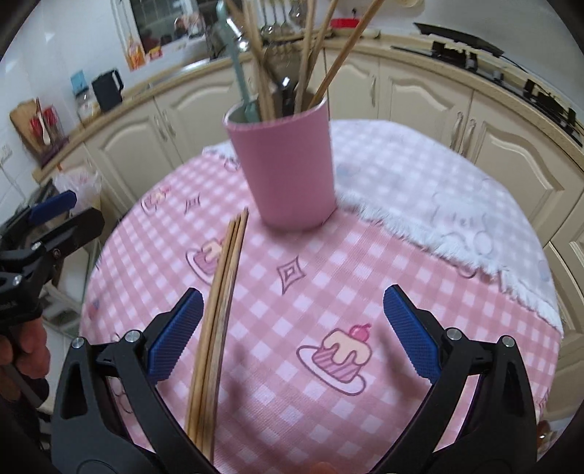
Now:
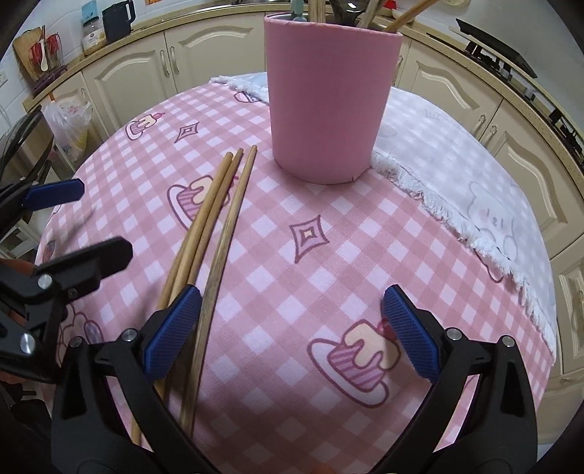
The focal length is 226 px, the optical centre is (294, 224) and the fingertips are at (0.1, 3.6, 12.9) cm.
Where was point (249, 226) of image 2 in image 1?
[248, 273]
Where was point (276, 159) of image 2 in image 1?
[263, 217]
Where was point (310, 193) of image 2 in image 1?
[290, 239]
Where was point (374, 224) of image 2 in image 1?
[341, 254]
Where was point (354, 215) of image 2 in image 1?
[325, 250]
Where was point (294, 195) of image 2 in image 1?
[278, 245]
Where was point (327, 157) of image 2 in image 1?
[295, 212]
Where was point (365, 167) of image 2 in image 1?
[332, 209]
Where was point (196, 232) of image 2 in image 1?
[217, 285]
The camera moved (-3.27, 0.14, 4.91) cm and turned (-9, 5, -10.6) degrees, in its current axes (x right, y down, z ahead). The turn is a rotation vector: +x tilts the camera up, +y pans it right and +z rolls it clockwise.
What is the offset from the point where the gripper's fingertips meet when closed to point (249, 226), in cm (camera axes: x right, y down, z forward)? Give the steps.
Match in image 1: (248, 273)
Lens distortion: small
Without the rotation = (248, 273) rotated by (9, -5, 10.6) degrees = (223, 227)
Shift in x = 223 − 249 = -26 px
Pixels from centre = 223 − 294 = -71 px
Depth = (focal length × move right − pixels from centre × move ahead) / shift = (226 × (-3.27) − (-71) × 4.91) / (-26) = (-739.02 − (-348.61)) / (-26) = -390.41 / (-26) = 15.0 cm
Right of the camera = (x − centre x) × depth / focal length = (249 − 294) × 15.0 / 226 = -3.0 cm
Down from the camera = (y − centre y) × depth / focal length = (226 − 224) × 15.0 / 226 = 0.1 cm
From the fingertips = (right, down, depth) − fingertips = (-3.0, 0.1, 15.0) − (0.1, 3.6, 12.9) = (-3.1, -3.5, 2.1) cm
Between the fingers? no
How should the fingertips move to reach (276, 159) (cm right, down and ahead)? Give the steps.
Match in image 1: (263, 217)
Lens distortion: small
Without the rotation = (263, 217) rotated by (9, -5, 10.6) degrees = (247, 173)
Shift in x = 247 − 276 = -29 px
Pixels from centre = 247 − 294 = -47 px
Depth = (focal length × move right − pixels from centre × move ahead) / shift = (226 × (-3.27) − (-47) × 4.91) / (-29) = (-739.02 − (-230.77)) / (-29) = -508.25 / (-29) = 17.5 cm
Right of the camera ≈ -1.4 cm
Down from the camera ≈ -5.2 cm
From the fingertips = (right, down, depth) − fingertips = (-1.4, -5.2, 17.5) − (0.1, 3.6, 12.9) = (-1.5, -8.8, 4.6) cm
Between the fingers? no
